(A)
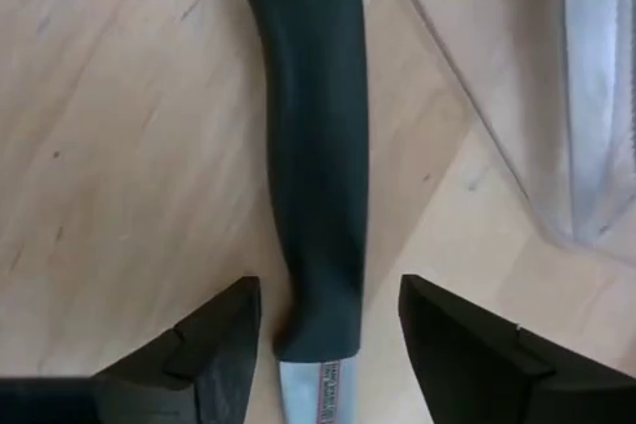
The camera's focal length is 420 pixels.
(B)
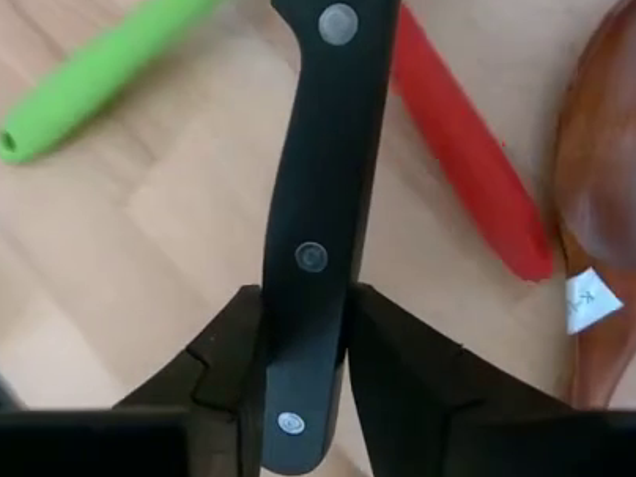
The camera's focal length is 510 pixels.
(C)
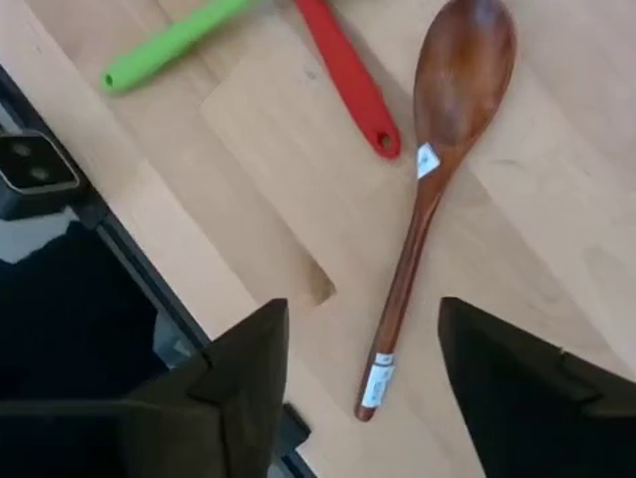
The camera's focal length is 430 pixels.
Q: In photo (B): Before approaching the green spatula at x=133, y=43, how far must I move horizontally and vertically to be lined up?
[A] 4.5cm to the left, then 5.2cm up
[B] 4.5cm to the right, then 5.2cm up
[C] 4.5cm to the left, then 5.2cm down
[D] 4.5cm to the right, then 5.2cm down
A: [A] 4.5cm to the left, then 5.2cm up
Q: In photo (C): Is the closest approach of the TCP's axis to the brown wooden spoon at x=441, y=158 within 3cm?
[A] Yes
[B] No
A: [B] No
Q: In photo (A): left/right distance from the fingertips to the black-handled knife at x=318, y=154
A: 0.3cm to the left.
